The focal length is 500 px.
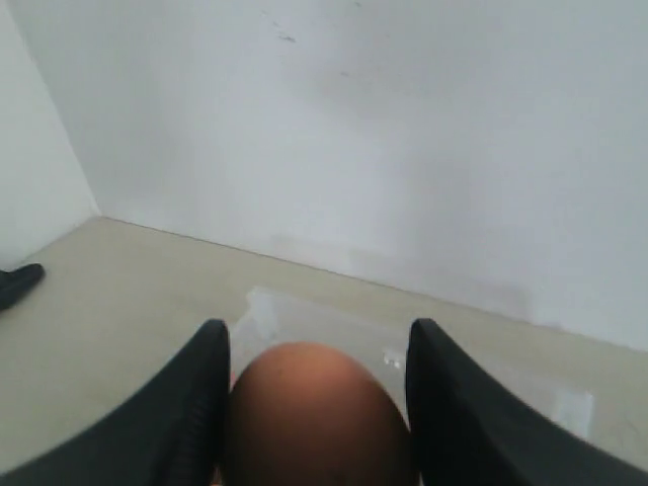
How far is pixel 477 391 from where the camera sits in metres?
0.085

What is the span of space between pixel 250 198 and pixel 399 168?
25.8cm

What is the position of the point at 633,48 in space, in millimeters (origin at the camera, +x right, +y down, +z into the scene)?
(245, -137, 396)

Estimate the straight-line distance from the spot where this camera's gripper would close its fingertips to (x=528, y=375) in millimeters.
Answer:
376

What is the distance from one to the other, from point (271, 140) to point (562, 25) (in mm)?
359

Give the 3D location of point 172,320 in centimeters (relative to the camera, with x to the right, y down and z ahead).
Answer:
(-20.4, 13.4, 68.2)

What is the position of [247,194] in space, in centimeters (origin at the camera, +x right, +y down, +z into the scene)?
(-11.0, -4.0, 73.6)

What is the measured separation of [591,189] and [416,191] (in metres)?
0.176

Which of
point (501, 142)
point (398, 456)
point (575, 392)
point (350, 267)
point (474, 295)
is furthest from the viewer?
point (350, 267)

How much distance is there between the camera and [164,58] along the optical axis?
0.677 metres

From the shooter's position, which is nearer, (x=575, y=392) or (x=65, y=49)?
(x=575, y=392)

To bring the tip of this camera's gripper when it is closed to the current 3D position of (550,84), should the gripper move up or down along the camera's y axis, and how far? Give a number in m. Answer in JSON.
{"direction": "up", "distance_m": 0.152}

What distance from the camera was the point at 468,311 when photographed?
1.996 ft

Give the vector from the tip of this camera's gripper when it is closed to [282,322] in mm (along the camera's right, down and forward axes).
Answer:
(-46, 88, 476)

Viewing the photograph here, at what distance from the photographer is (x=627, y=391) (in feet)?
1.566

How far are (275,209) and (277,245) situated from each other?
0.068 meters

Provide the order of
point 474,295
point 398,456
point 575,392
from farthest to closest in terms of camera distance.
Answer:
point 474,295 > point 575,392 > point 398,456

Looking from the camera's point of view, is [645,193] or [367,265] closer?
[645,193]

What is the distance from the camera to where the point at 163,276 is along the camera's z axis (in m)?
0.782

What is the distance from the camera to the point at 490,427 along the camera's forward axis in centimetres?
7.4

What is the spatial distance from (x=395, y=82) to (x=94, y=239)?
0.670 meters

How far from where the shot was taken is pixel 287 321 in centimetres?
59.1

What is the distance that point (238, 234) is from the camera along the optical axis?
798 mm

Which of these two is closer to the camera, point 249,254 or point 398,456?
point 398,456

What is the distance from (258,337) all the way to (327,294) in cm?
13.0

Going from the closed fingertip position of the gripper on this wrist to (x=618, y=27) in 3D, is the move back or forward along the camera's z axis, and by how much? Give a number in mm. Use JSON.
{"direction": "forward", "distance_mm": 274}

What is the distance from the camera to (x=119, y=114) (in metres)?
0.797
